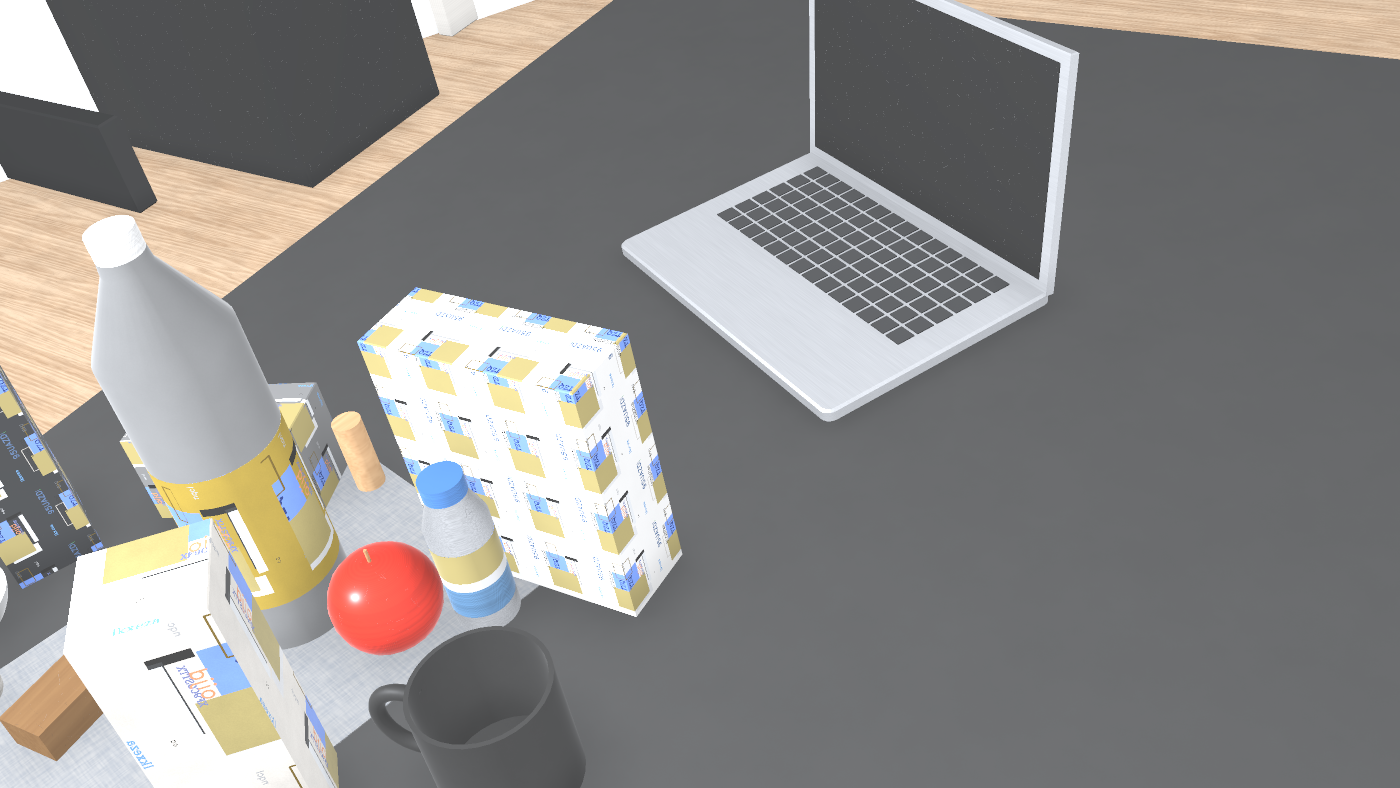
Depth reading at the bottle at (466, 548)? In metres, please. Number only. 0.896
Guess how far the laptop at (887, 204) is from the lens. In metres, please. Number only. 1.244
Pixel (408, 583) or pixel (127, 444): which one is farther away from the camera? pixel (127, 444)
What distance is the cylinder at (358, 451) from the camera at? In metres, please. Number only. 1.052
